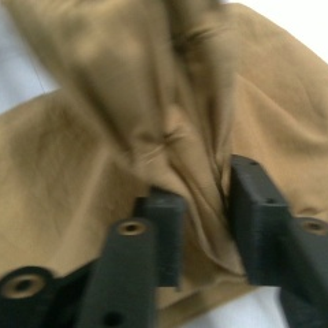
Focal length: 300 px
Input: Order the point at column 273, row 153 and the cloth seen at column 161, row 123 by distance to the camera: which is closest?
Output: The cloth seen at column 161, row 123
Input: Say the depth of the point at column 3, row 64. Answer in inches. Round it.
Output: 9 inches
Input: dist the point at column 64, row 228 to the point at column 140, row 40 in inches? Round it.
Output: 4 inches
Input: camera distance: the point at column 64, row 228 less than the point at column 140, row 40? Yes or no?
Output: No
